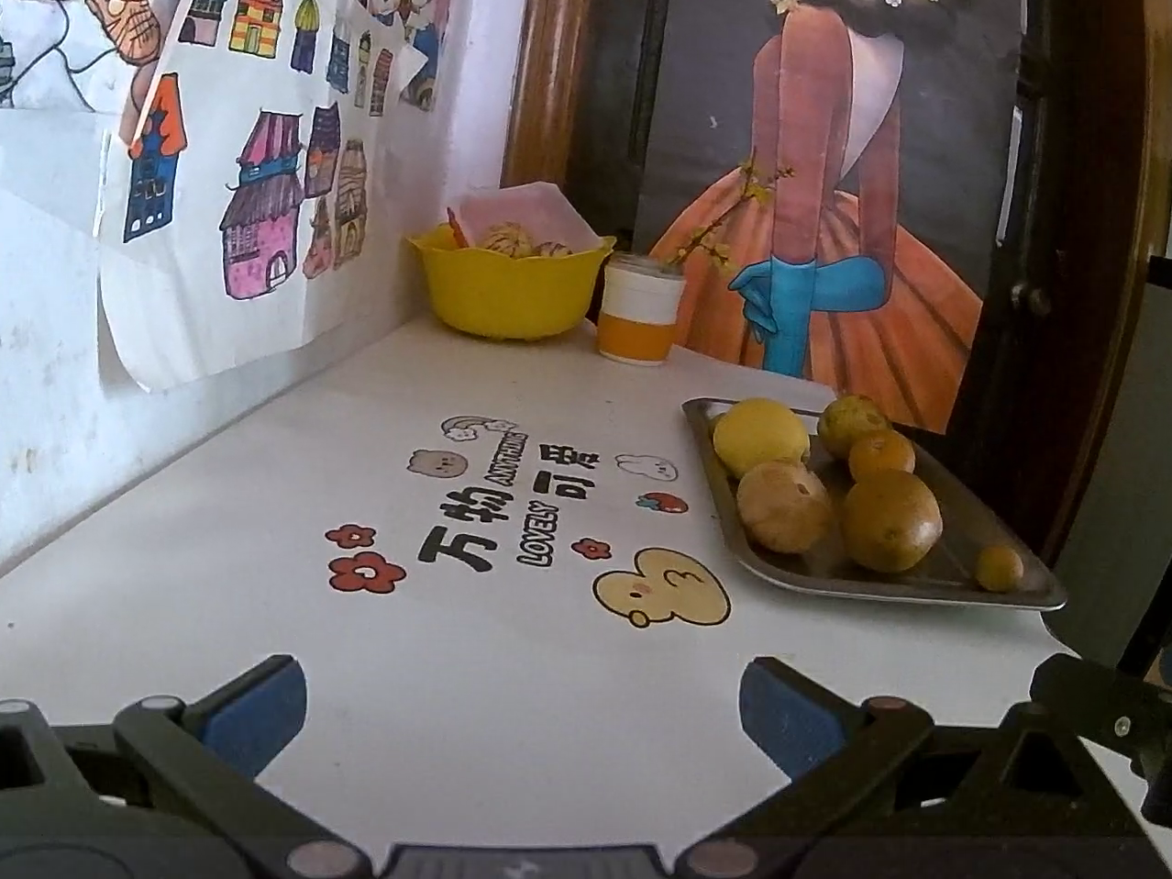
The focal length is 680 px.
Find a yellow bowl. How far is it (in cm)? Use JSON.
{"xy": [507, 286], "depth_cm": 62.3}
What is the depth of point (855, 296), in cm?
94.9
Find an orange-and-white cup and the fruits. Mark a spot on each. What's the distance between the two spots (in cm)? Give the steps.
Orange-and-white cup: pixel (638, 318), depth ≈ 66.1 cm
Fruits: pixel (890, 521), depth ≈ 30.1 cm
Gap across the image ≈ 20.2 cm
Depth gap = 66.1 − 30.1 = 36.0 cm
Total distance = √(gap across the image² + depth gap²) = √(20.2² + 36.0²) = 41.3 cm
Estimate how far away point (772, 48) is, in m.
0.81
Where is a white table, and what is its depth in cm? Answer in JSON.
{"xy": [241, 557], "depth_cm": 26.3}
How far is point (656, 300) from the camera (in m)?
0.65
